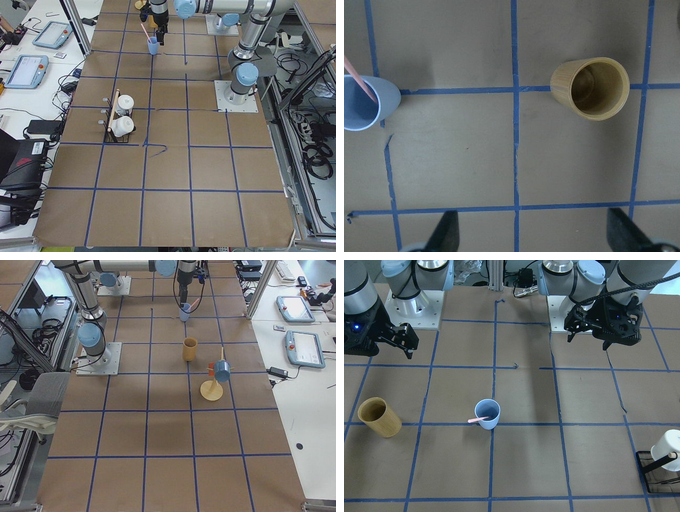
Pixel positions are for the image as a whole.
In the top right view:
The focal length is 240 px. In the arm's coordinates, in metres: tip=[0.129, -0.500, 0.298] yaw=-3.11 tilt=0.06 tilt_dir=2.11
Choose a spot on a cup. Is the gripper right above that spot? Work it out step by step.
Cup: pixel (365, 102)
Where the gripper would land: (514, 130)
Gap right in the picture ≈ -0.253 m
Gap up in the picture ≈ 0.060 m
Picture right, in the arm's axes = (cos(yaw), sin(yaw)) = (cos(-3.11), sin(-3.11)) = (-1.000, -0.032)
Picture up, in the arm's axes = (-sin(yaw), cos(yaw)) = (0.032, -1.000)
Move = gap right * picture right + gap up * picture up = -0.253 * (-1.000, -0.032) + 0.060 * (0.032, -1.000) = (0.255, -0.052) m
Target = tip + move = (0.129, -0.500) + (0.255, -0.052) = (0.384, -0.552) m
Length of the move = sqrt(0.255^2 + (-0.052)^2) = 0.260 m
Lined up (within 0.02 m)? 0.260 >= 0.02, so no
